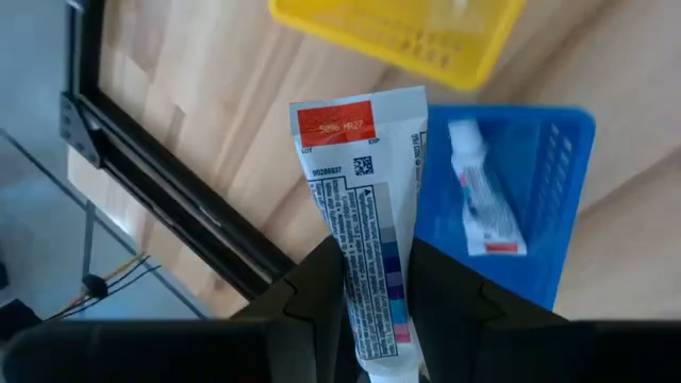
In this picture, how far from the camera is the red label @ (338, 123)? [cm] 8.7
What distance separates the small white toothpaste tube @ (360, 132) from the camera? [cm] 8.7
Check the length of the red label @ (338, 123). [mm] 18
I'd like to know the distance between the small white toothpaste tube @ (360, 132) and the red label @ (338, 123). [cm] 0.6
